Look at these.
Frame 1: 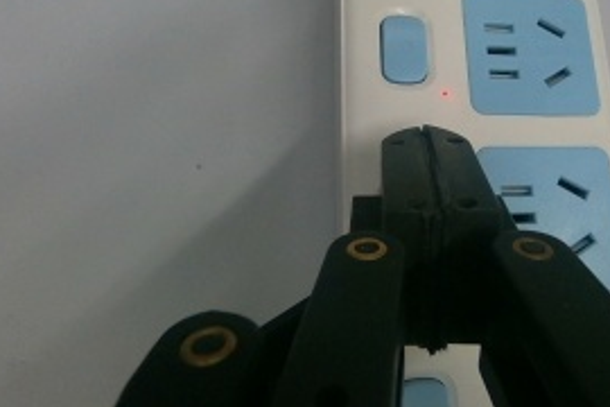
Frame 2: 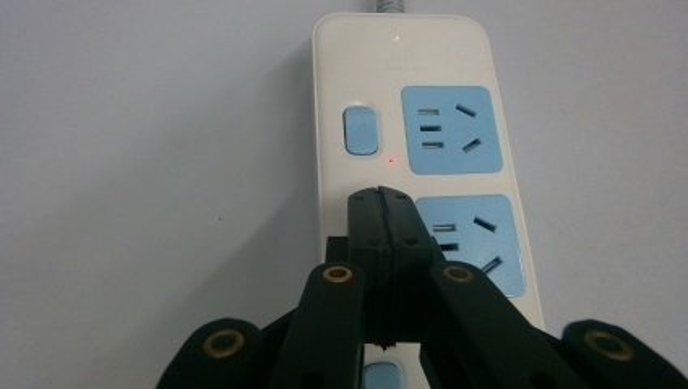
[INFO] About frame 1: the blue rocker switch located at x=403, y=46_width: 0.012 metres.
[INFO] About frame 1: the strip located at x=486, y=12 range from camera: 0.129 metres.
